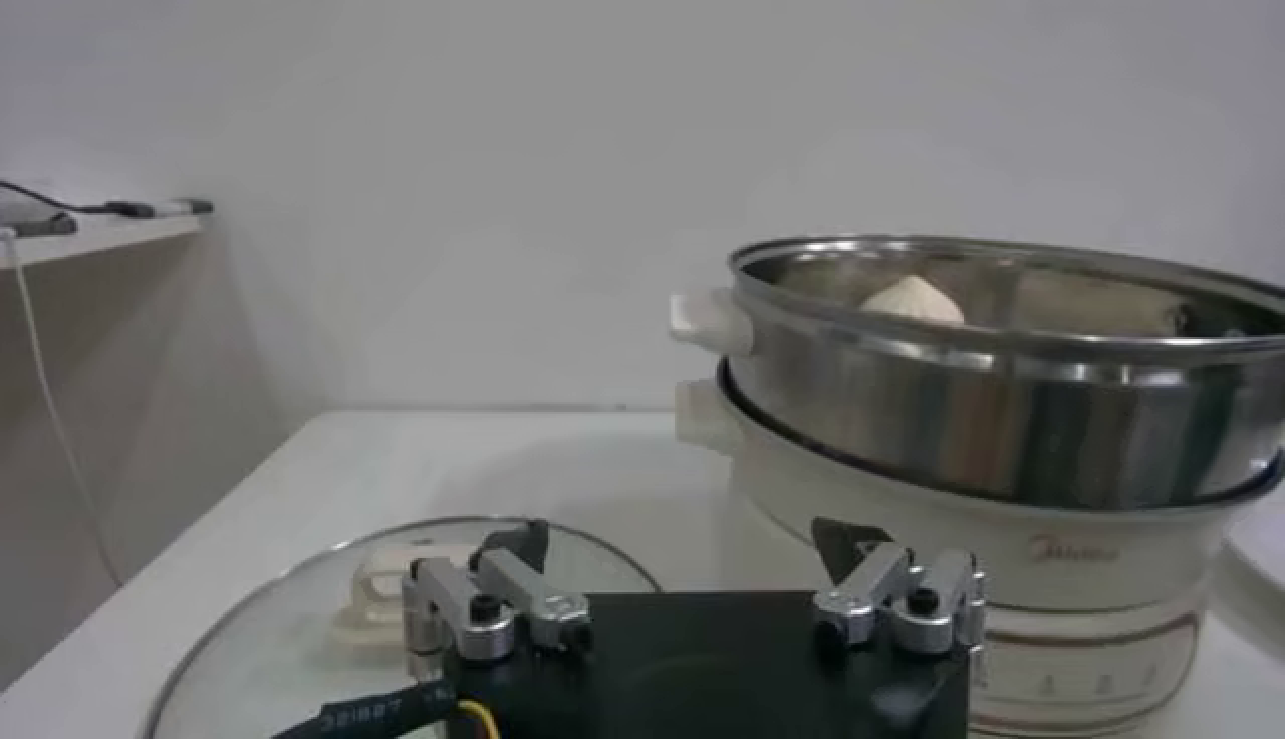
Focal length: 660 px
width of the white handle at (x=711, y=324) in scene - 4.3 centimetres
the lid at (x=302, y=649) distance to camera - 38.8 centimetres
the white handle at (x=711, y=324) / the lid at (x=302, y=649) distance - 30.7 centimetres
